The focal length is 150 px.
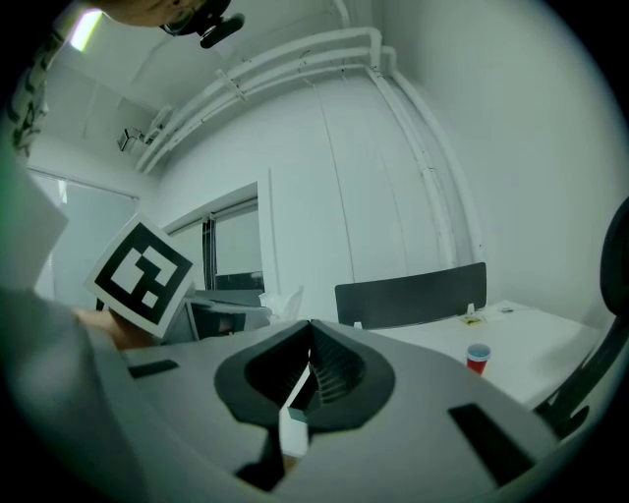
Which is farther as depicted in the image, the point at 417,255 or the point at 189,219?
the point at 189,219

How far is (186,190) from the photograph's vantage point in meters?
1.309

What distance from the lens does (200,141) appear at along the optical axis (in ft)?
4.435

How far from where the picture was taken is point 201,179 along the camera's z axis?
4.038ft

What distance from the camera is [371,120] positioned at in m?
0.818

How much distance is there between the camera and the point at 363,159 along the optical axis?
82.4cm

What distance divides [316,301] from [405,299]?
47.7 cm

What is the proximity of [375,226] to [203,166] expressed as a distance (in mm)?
1760

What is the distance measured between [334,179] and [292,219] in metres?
0.366

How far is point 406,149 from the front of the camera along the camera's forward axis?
2.469ft

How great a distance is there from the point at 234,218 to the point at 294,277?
86.1 centimetres

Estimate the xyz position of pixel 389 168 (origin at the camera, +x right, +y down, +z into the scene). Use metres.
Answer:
(0.459, -0.495, 0.779)

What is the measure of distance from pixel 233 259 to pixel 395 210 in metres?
1.320

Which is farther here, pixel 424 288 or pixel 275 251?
pixel 275 251

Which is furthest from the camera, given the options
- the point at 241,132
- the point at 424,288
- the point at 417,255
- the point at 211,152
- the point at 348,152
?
the point at 211,152

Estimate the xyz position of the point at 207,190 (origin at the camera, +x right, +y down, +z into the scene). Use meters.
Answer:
(-1.007, -0.570, 1.181)

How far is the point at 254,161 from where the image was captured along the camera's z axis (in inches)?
41.24

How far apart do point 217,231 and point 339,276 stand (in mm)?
1262

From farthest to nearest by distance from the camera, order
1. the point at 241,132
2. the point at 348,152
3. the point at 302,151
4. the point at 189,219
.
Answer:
the point at 189,219, the point at 241,132, the point at 302,151, the point at 348,152

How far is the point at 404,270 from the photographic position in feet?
2.401

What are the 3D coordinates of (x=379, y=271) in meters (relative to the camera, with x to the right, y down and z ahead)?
(0.359, 0.118, 0.766)

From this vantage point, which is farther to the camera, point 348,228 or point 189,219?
point 189,219

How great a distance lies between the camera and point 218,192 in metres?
1.130
